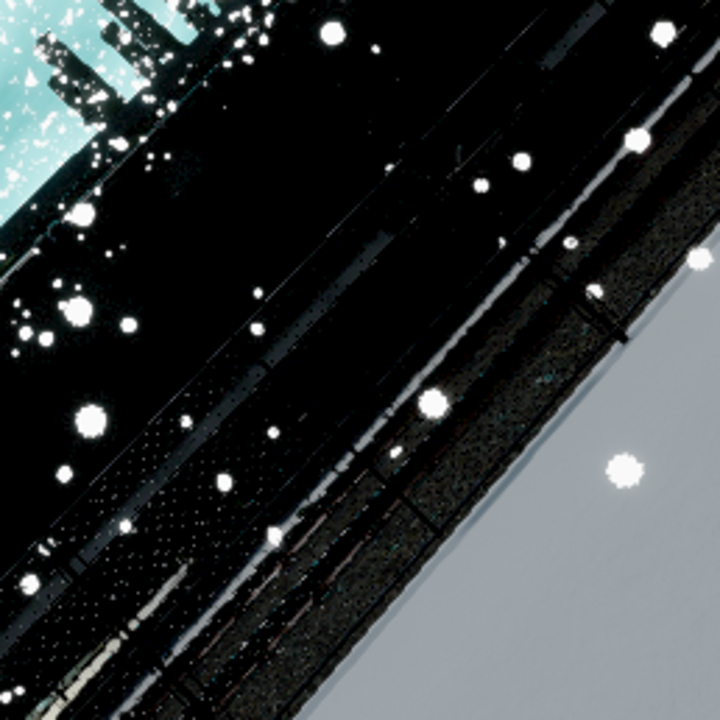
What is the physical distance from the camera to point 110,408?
11878 millimetres

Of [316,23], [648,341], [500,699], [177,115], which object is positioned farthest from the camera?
[177,115]

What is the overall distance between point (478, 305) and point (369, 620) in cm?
647

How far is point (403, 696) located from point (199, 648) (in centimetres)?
465

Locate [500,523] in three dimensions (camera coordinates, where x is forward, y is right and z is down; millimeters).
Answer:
(6673, 855, 1044)

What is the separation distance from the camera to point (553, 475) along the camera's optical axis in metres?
6.55

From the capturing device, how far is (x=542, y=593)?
532cm

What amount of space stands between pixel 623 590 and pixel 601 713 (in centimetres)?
62

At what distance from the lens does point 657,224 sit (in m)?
8.66

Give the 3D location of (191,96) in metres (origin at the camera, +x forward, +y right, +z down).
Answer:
(28.70, -5.73, -8.93)

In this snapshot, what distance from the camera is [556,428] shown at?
723 centimetres

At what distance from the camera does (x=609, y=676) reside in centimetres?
463

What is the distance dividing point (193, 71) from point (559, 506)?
2710 cm

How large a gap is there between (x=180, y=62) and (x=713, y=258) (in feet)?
83.5

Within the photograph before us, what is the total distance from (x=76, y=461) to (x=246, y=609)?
11.3 ft

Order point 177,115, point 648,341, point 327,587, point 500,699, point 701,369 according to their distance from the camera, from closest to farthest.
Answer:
point 500,699 → point 701,369 → point 648,341 → point 327,587 → point 177,115

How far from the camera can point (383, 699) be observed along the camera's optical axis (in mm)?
5943

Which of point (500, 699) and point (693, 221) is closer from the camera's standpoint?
point (500, 699)

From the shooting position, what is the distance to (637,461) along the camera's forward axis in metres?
5.66

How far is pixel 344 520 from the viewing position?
963cm

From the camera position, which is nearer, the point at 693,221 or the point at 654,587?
the point at 654,587

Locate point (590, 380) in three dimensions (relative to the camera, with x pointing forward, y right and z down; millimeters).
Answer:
(7461, 1639, 84)

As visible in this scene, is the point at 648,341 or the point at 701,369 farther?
the point at 648,341
